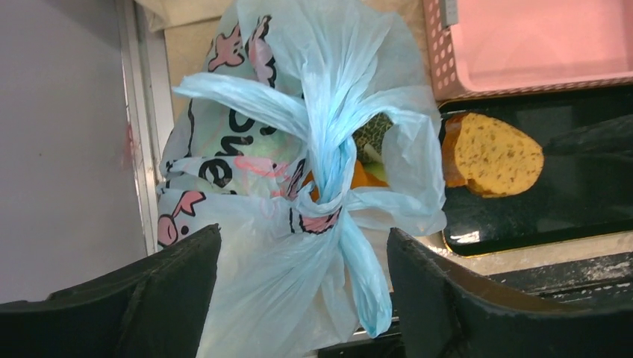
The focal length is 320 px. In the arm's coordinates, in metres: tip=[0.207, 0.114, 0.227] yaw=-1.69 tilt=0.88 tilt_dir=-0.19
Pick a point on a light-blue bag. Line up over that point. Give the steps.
Light-blue bag: pixel (324, 51)
Spot straight below the gripper: (303, 231)
Error right in the picture ≈ 0.012 m
Error up in the picture ≈ 0.096 m
Picture right, in the arm's axes = (cos(yaw), sin(yaw)) = (cos(-1.69), sin(-1.69)) = (-0.119, -0.993)
Picture up, in the arm's axes = (-sin(yaw), cos(yaw)) = (0.993, -0.119)
Move = error right · picture right + error up · picture up = 0.012 · (-0.119, -0.993) + 0.096 · (0.993, -0.119) = (0.094, -0.023) m
New position = tip + move = (0.207, 0.114) + (0.094, -0.023) = (0.301, 0.091) m
Distance to move = √(0.094² + (-0.023)²) = 0.097 m
Lined up before moving (within 0.02 m)? 0.097 ≥ 0.02, so no
